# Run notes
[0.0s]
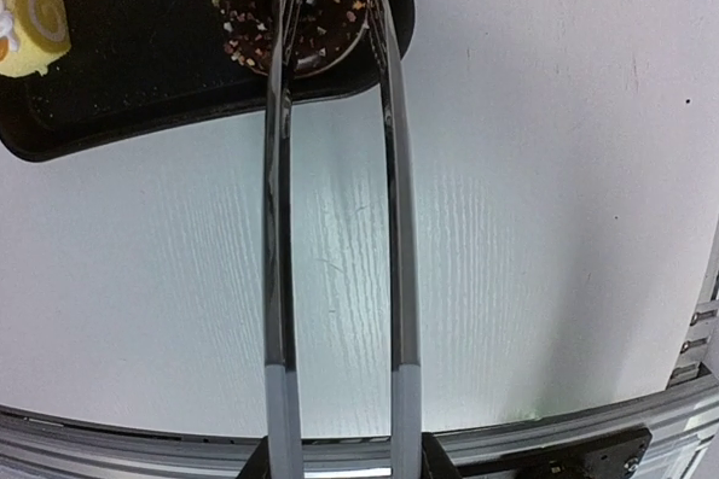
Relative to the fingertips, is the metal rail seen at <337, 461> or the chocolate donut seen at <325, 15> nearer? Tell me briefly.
closer: the chocolate donut
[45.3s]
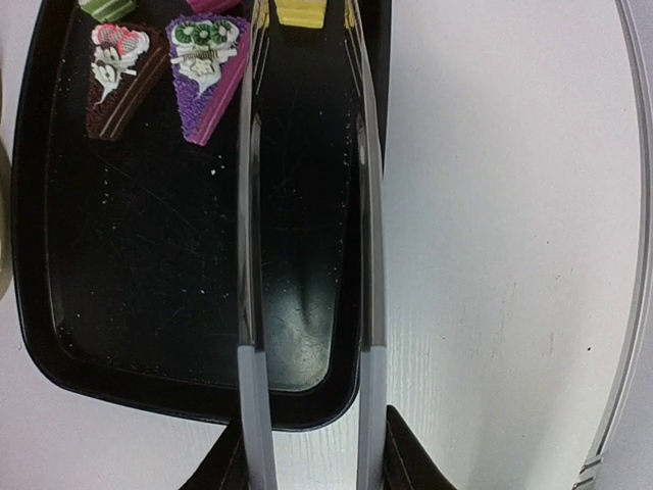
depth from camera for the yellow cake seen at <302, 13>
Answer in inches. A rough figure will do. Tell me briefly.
The depth is 7 inches.
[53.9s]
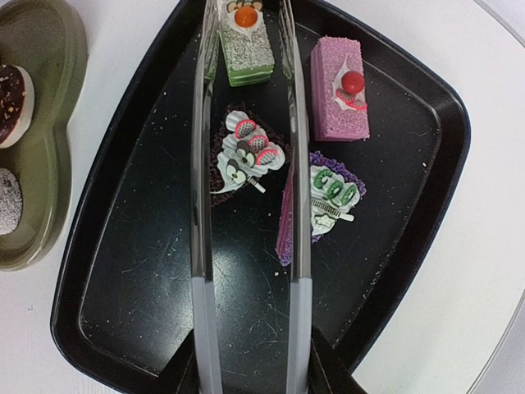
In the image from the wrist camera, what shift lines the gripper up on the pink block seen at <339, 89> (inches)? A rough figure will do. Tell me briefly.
That's 2 inches right and 3 inches up.
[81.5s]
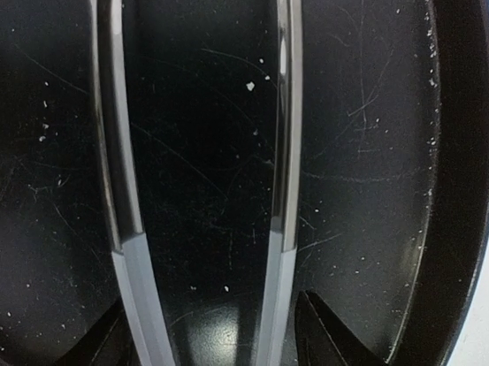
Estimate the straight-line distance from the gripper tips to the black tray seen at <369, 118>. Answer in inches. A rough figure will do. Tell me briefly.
Around 3 inches, I'd say.
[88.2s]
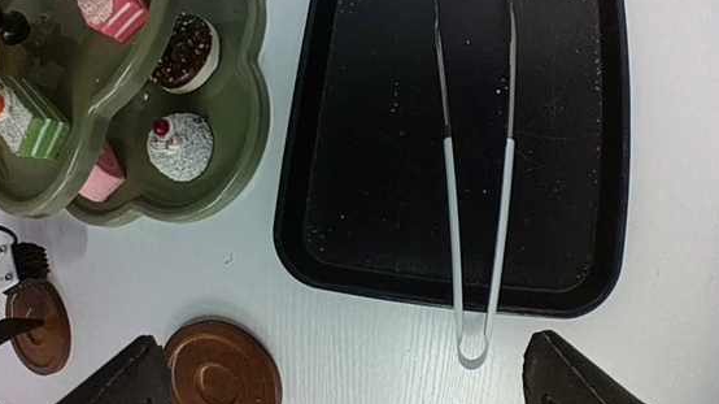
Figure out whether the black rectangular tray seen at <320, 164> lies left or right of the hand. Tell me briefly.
My answer: left.
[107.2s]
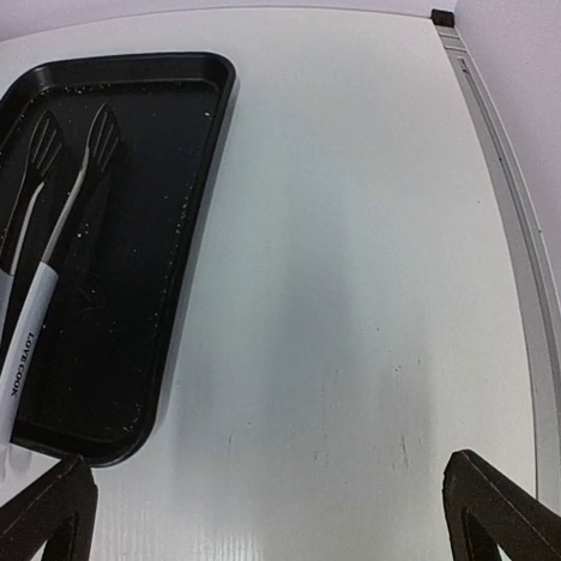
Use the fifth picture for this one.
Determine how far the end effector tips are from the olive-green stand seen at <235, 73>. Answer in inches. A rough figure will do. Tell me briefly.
Close to 12 inches.
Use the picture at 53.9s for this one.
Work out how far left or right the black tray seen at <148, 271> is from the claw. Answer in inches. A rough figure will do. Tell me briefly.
Estimate: 3 inches left.
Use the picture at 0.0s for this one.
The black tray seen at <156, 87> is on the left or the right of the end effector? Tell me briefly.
Easy: left.
